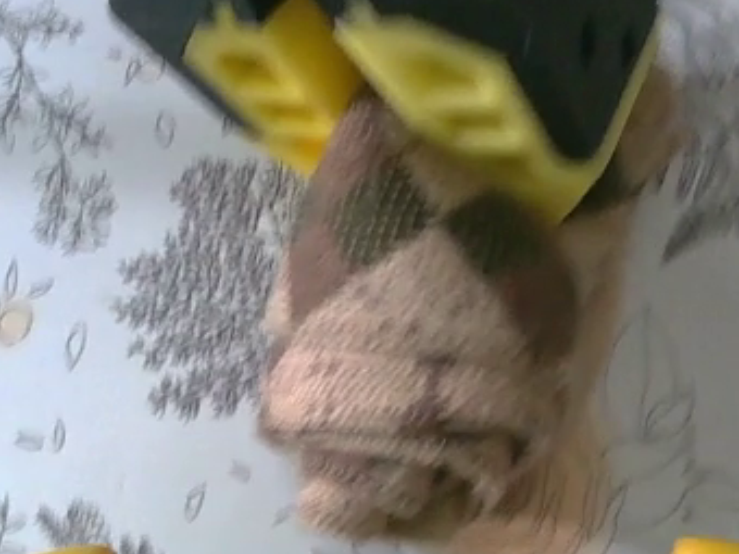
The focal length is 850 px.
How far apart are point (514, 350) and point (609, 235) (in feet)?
0.230

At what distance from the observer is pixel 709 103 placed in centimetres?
18.2

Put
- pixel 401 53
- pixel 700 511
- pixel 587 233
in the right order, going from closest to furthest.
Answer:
pixel 401 53
pixel 700 511
pixel 587 233

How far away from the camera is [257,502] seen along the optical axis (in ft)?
0.513

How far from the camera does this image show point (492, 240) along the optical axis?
0.114 metres

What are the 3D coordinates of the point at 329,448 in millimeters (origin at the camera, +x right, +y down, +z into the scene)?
(-5, 23, 115)

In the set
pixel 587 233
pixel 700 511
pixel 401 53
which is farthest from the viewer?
pixel 587 233

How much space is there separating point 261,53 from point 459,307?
0.043 metres

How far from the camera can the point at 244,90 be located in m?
0.124

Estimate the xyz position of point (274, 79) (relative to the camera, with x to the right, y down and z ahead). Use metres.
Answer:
(-0.013, -0.028, 0.119)

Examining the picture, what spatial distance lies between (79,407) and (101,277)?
0.027 meters

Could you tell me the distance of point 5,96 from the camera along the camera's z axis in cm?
19.3

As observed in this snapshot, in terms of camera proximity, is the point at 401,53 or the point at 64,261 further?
the point at 64,261

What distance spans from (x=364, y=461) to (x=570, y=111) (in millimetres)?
53

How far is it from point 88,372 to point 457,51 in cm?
10.7

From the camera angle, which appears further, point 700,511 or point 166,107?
point 166,107

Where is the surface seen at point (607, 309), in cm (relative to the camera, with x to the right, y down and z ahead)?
(4.7, 0.6, 16.6)

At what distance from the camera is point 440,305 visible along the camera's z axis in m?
0.111

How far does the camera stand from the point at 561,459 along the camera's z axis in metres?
0.156

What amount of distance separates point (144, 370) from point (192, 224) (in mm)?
32

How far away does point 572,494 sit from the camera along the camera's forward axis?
0.505ft

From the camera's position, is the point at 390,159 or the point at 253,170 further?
the point at 253,170

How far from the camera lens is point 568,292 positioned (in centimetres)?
12.2
